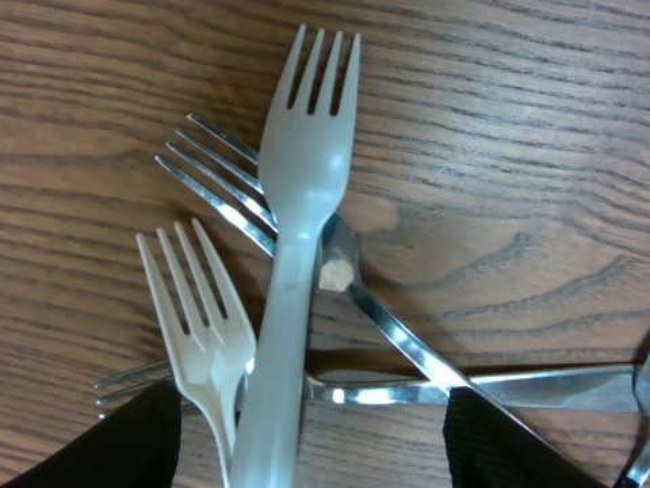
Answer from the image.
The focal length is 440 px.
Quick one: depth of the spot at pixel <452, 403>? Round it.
9 centimeters.
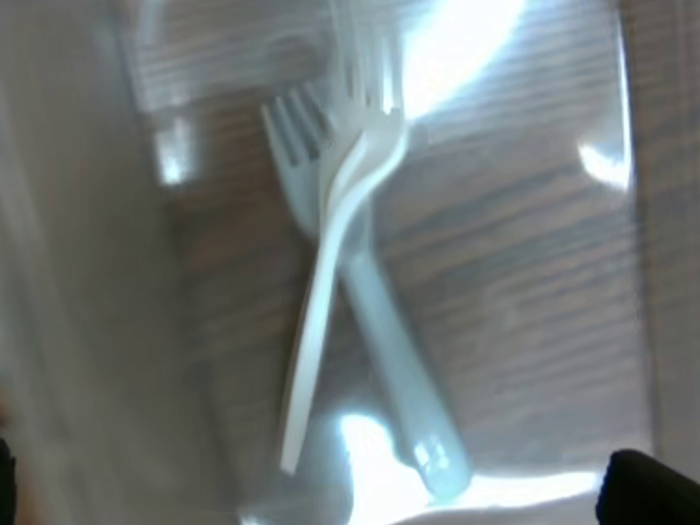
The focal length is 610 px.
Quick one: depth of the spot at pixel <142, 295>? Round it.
22 centimeters.
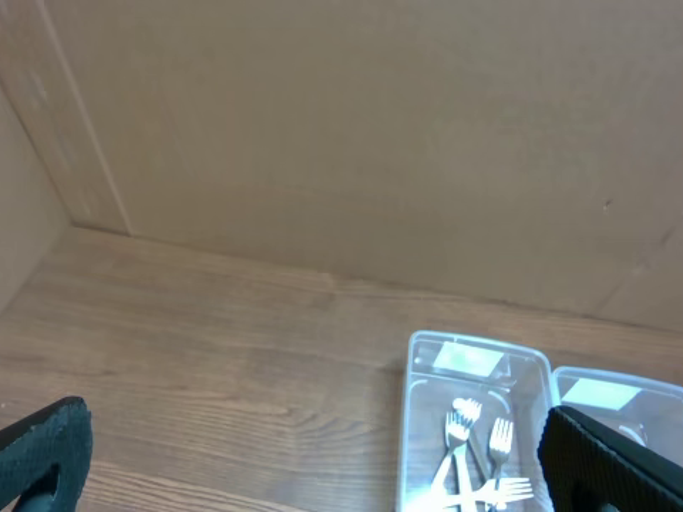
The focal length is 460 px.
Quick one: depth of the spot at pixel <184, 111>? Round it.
61 centimeters.
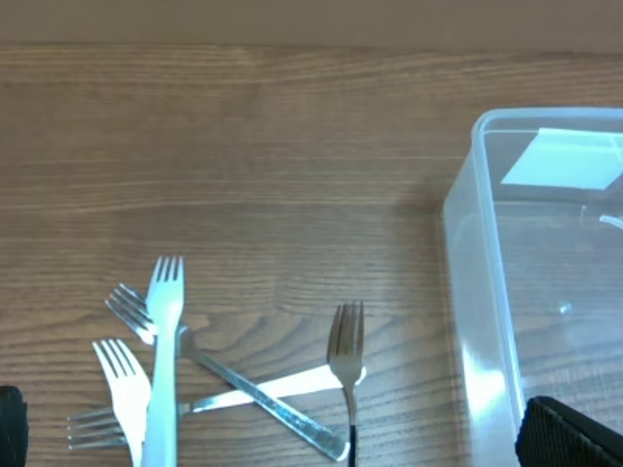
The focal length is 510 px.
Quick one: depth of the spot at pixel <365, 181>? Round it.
41 centimeters.
